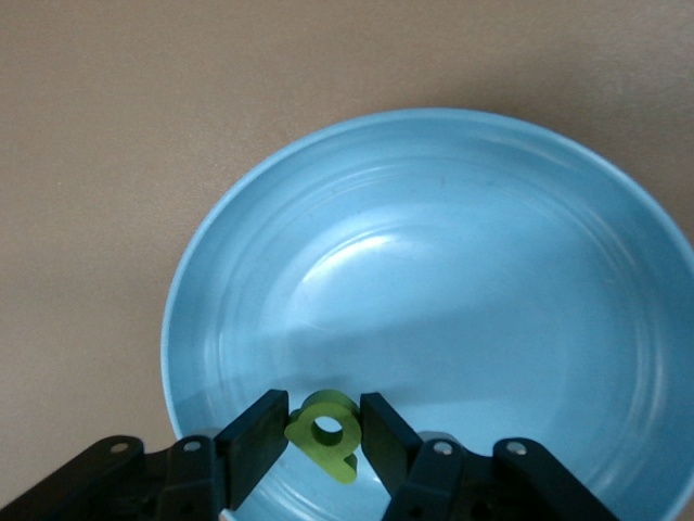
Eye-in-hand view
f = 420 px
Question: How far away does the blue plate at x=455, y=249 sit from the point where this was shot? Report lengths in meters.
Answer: Approximately 0.160 m

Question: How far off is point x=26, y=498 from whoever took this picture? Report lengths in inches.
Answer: Approximately 3.5 in

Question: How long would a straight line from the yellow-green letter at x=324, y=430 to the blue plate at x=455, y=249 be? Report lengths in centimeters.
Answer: Approximately 8.3 cm

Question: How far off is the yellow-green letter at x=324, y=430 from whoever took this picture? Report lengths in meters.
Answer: Approximately 0.154 m

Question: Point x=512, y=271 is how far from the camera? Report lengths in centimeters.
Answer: Approximately 15.9 cm

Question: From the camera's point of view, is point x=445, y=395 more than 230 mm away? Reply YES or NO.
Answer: NO

